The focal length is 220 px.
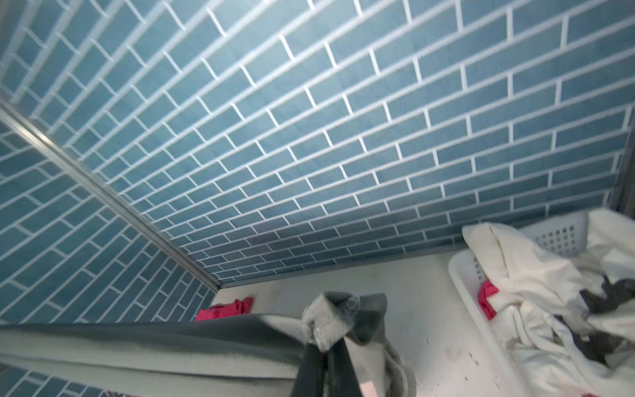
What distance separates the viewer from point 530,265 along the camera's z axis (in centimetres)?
37.9

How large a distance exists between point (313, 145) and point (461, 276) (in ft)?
1.24

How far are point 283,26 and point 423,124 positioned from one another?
0.959 feet

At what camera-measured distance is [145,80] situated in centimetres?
45.0

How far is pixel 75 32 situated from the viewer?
417 millimetres

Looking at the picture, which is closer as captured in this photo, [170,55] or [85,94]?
[170,55]

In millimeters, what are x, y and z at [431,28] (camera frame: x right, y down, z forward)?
(163, -251, 337)

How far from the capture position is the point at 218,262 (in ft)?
2.81

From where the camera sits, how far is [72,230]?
614mm

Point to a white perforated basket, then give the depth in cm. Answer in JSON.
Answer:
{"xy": [556, 237], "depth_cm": 39.6}

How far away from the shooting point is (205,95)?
0.45m

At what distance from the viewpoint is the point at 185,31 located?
384 millimetres

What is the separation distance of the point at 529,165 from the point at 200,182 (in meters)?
0.76

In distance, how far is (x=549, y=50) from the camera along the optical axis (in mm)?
335

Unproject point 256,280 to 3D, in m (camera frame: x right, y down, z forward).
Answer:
(-0.253, 0.265, 0.855)

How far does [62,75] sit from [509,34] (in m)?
0.84

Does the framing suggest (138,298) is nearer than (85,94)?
No

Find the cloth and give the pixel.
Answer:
[137,351]

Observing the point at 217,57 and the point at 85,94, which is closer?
the point at 217,57
